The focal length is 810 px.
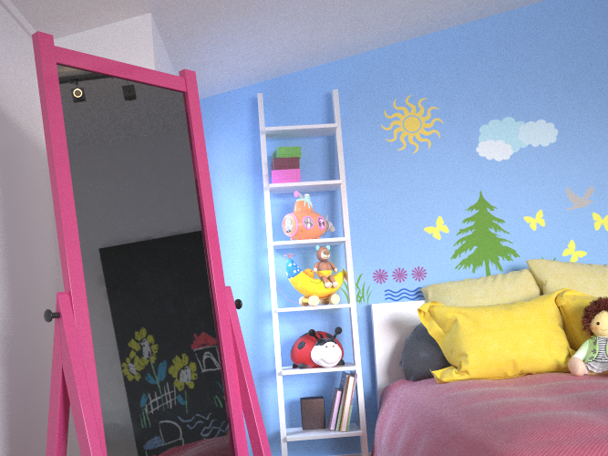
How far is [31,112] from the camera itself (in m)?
2.58

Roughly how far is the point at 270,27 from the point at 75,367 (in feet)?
6.41

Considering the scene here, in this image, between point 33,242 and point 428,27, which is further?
point 428,27

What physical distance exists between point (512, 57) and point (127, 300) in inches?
111

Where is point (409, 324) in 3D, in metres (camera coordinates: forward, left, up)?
(3.87, -0.51, -0.47)

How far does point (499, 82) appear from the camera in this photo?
410 centimetres

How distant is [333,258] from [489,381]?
111cm

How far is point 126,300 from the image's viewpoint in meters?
1.93

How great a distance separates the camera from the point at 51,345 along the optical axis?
256 cm

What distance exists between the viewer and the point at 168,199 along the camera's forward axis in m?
2.10

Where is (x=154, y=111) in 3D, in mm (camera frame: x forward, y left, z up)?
(2133, 385, 297)

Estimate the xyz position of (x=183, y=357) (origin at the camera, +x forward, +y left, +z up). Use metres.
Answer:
(2.02, 0.30, -0.33)

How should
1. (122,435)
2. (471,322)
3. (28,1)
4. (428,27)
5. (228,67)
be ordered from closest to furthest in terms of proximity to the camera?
(122,435), (28,1), (471,322), (228,67), (428,27)

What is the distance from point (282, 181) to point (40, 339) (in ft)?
5.24

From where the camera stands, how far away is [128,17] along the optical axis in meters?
2.80

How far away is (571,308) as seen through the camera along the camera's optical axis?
339 centimetres

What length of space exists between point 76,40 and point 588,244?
2615mm

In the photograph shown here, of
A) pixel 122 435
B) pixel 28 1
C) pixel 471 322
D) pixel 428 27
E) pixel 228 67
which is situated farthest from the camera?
pixel 428 27

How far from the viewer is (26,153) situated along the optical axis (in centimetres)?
249

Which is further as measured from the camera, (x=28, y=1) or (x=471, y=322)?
(x=471, y=322)

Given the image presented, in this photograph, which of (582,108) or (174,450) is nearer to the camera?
(174,450)

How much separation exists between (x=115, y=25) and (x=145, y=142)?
0.88 metres

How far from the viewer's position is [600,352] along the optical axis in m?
3.17
